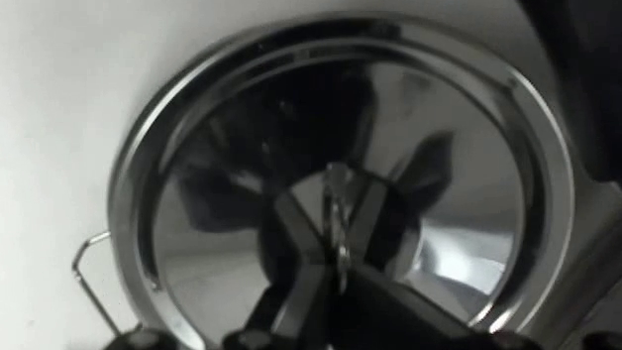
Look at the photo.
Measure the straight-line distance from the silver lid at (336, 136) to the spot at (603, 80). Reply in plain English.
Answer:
Going straight from the silver lid at (336, 136) to the spot at (603, 80) covers 64 millimeters.
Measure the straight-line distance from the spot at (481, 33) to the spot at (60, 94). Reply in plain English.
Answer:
Going straight from the spot at (481, 33) to the spot at (60, 94) covers 125 millimeters.
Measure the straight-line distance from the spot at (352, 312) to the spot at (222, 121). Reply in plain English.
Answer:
Going straight from the spot at (352, 312) to the spot at (222, 121) covers 63 millimeters.
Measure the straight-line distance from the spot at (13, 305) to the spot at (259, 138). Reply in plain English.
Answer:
Going straight from the spot at (13, 305) to the spot at (259, 138) covers 116 millimeters.
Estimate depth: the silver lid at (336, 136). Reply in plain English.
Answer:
The depth at the silver lid at (336, 136) is 193 millimeters.
